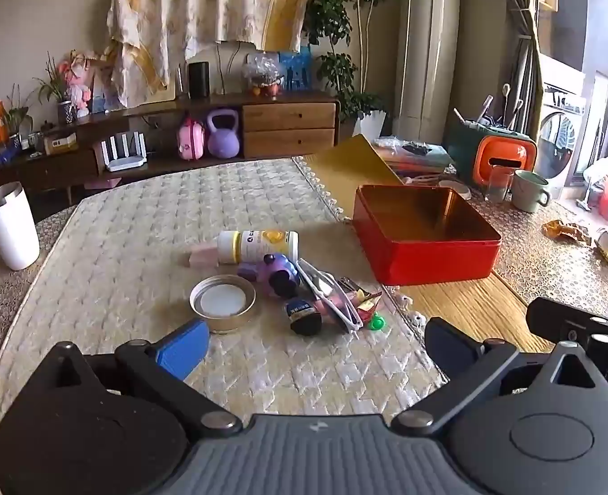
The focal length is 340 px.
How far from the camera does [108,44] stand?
1412 millimetres

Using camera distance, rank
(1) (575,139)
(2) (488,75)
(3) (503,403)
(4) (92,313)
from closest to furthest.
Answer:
(3) (503,403) → (4) (92,313) → (2) (488,75) → (1) (575,139)

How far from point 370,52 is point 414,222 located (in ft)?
5.215

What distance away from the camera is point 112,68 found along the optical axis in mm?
1515

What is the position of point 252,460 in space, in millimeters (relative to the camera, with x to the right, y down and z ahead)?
(-9, 37, 50)

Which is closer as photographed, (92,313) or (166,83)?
(92,313)

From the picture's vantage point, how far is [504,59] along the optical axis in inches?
52.39

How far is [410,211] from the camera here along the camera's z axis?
57.5 cm

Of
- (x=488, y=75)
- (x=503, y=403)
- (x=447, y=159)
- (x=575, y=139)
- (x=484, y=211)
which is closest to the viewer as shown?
(x=503, y=403)

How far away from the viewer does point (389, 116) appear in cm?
191.5

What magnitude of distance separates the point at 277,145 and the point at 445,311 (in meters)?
1.536

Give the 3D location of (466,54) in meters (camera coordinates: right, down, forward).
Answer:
(0.935, -1.123, 1.551)

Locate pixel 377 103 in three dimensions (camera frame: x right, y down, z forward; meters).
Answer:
(0.422, -0.838, 1.794)

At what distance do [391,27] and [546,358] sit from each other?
2.091 m

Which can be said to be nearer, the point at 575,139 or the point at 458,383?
the point at 458,383

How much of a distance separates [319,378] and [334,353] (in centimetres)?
3.6

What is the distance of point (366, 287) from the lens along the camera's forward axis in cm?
42.8

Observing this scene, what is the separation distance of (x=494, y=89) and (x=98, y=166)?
87.07 inches

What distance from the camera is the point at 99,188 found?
69.15 inches

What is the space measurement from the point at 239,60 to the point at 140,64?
593 mm

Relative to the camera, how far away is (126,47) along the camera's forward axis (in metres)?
1.388

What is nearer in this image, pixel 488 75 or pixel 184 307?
pixel 184 307

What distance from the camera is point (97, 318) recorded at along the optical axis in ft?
1.182
